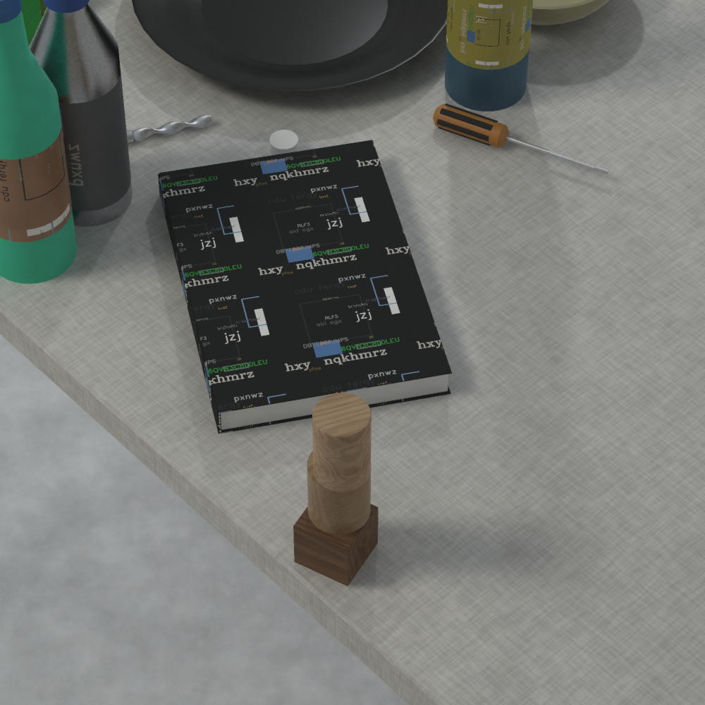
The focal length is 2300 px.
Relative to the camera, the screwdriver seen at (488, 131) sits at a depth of 1.63m.
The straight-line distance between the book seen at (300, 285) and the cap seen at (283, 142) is 0.14m.
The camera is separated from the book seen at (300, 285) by 1.52m.
